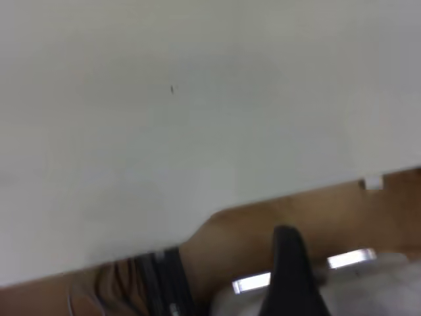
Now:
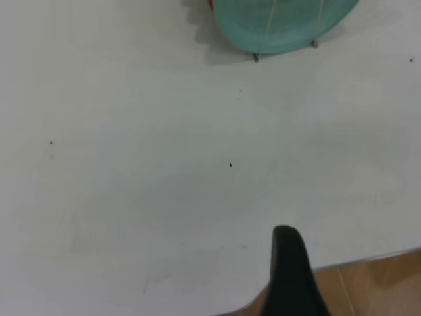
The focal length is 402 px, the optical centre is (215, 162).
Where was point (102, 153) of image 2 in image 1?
[21, 72]
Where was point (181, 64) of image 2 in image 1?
out of view
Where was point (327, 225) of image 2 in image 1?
[268, 159]
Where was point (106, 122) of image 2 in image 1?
[22, 31]
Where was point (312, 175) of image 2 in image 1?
[258, 105]
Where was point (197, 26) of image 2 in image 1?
out of view
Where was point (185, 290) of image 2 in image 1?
[124, 225]
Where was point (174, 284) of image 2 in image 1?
[113, 220]
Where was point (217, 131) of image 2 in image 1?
[157, 49]
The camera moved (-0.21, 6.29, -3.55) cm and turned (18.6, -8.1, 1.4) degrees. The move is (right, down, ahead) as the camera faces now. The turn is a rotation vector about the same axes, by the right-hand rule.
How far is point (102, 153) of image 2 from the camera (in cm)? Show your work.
Match in image 1: (21, 72)
Lens distortion: small
With the camera's turn undone = (21, 72) rotated by (-18.6, 8.1, -1.4) degrees = (89, 209)
Disparity in y = 209 - 153 = 56 px
Pixels from centre = 209 - 162 = 47 px
Depth = (focal length * move down - pixels from centre * move ahead) / disparity = (402 * 6.29 - 47 * (-3.55)) / 56 = (2528.58 - (-166.85)) / 56 = 2695.43 / 56 = 48.1 cm
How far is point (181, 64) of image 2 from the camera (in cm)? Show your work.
Match in image 1: out of view, so can't triangulate
Depth by eye ≈ 53.1 cm
